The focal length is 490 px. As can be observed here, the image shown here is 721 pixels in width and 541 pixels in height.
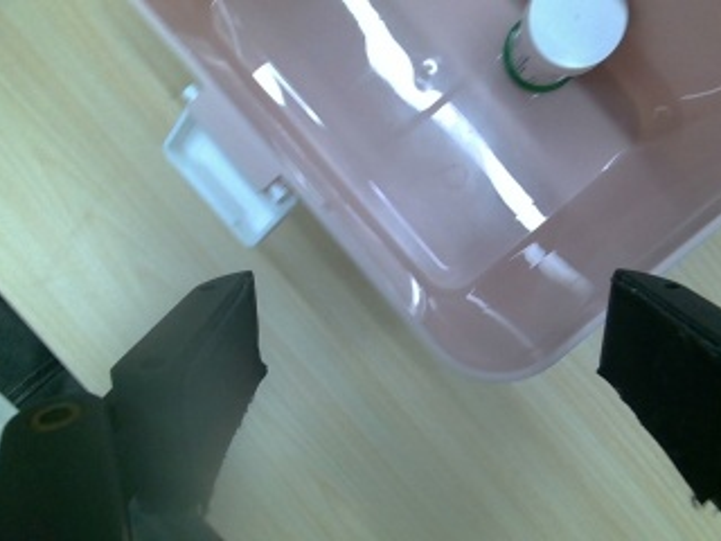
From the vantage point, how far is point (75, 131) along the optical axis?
276 mm

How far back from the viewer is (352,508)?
0.960 feet

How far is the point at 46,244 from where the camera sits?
28.6cm

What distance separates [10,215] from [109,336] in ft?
0.286

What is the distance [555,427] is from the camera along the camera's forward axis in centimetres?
27.5

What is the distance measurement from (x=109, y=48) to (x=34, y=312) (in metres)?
0.154

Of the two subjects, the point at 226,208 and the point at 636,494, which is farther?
the point at 636,494

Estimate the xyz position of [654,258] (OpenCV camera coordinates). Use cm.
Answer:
(8.6, -0.4, 13.7)

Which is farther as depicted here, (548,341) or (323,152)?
(323,152)

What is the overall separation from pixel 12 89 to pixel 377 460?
29.1 cm

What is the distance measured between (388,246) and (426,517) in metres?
0.163

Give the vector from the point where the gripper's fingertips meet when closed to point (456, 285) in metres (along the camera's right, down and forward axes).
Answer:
(0.038, 0.002, 0.155)

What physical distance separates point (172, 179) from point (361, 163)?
0.105 metres

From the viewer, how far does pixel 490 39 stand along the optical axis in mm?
248

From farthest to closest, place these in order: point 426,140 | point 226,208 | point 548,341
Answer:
point 426,140 > point 226,208 > point 548,341

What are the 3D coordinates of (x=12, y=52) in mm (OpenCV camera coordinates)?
(-187, -118, 273)

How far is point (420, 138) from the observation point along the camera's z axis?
0.258 metres

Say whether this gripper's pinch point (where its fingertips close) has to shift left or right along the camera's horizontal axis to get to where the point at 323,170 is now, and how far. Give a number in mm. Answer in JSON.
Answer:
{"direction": "left", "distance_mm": 34}

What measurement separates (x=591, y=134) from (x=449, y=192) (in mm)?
80

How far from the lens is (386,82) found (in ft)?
0.839

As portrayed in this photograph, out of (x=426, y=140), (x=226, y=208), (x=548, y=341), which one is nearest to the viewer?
(x=548, y=341)

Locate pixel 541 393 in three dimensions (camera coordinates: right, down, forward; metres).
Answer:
(0.104, 0.070, 0.273)

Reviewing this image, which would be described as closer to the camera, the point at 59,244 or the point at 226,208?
the point at 226,208

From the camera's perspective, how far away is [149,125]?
272 millimetres

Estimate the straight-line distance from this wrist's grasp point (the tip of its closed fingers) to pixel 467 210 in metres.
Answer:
0.160

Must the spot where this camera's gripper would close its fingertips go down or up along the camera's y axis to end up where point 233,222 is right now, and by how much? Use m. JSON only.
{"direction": "up", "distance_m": 0.023}

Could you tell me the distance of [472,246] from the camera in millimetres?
264
